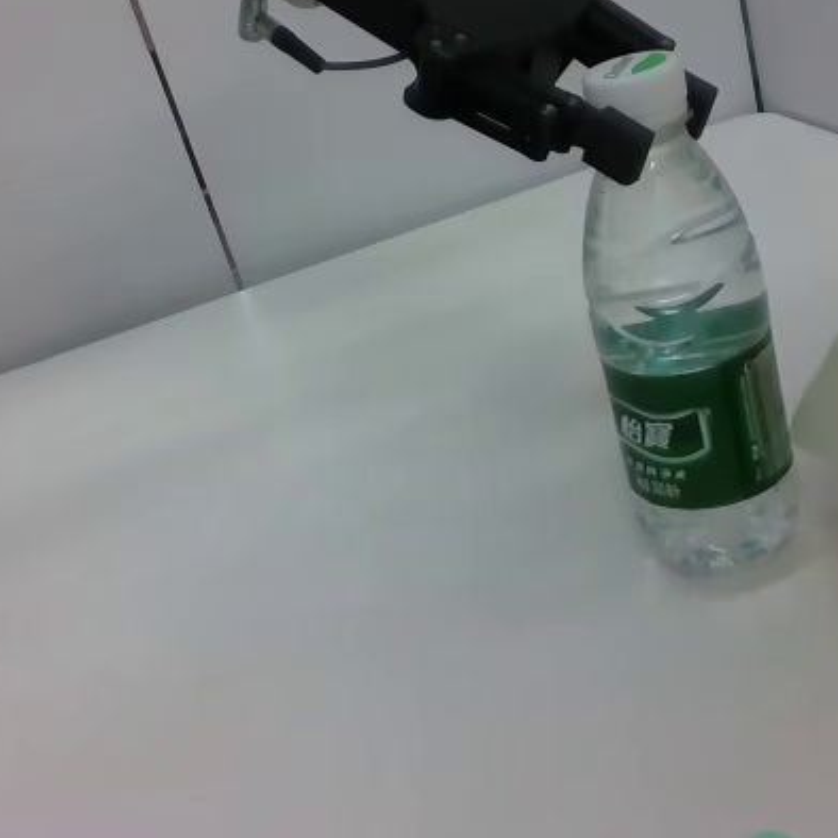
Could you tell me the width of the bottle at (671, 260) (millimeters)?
58 mm
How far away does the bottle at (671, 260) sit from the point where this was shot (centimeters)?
41.6 cm
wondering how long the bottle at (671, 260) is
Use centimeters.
18.0 cm
